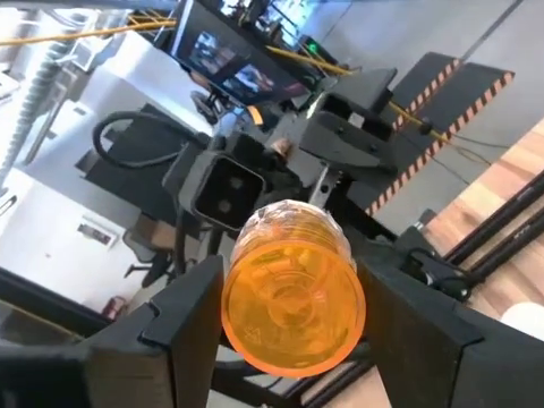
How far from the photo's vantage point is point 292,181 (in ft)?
0.901

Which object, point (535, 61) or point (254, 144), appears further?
point (535, 61)

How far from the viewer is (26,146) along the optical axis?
4243mm

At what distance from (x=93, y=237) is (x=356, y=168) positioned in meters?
4.803

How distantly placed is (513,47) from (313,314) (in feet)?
8.914

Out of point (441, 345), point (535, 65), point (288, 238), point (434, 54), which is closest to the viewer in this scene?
point (441, 345)

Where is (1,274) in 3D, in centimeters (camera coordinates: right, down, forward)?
(-40.6, 10.6, 52.9)

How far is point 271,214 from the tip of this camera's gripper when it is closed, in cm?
1.8

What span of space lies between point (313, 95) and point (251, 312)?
1.296m

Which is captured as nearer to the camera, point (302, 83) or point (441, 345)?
point (441, 345)

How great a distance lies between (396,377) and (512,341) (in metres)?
0.030

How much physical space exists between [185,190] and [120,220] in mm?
4681

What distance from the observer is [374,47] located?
12.718 ft

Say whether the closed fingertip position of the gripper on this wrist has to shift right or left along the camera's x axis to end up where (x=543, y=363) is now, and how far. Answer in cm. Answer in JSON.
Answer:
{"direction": "right", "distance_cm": 2.7}

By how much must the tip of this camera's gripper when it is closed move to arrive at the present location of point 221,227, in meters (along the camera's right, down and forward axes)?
(-0.044, -0.002, 0.165)

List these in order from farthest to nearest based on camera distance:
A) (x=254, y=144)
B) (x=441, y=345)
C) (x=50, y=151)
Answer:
1. (x=50, y=151)
2. (x=254, y=144)
3. (x=441, y=345)

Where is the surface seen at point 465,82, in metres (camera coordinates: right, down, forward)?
(1.208, -0.763, 2.336)

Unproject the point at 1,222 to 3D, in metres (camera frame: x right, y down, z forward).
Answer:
(-3.145, 0.218, 4.112)

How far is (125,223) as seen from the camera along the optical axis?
4584mm

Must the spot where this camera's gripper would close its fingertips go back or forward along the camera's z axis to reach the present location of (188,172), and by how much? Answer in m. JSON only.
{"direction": "forward", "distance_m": 0.206}

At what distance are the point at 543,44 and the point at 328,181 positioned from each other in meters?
2.421

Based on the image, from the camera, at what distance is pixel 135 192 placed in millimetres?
4407

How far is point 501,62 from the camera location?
86.76 inches

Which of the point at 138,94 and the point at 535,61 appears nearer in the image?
the point at 535,61

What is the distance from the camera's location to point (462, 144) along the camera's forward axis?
209.4 centimetres

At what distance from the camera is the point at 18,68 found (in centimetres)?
386.8

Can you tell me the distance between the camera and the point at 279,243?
0.089 m
